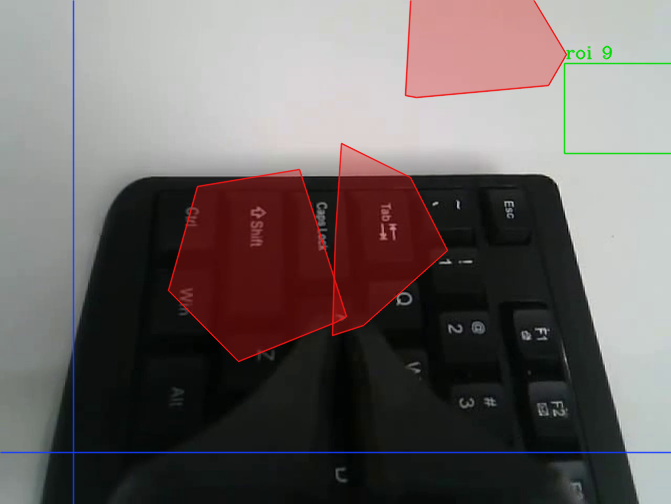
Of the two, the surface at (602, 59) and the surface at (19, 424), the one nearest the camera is the surface at (19, 424).
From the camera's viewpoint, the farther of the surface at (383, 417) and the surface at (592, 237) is the surface at (592, 237).
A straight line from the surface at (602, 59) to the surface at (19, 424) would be 24 centimetres long.
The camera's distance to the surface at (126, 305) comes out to 14 centimetres.
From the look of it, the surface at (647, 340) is 17 centimetres from the camera.
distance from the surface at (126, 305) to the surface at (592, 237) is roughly 15 centimetres
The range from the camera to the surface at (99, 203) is 16 centimetres.
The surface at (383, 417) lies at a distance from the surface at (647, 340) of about 13 centimetres.
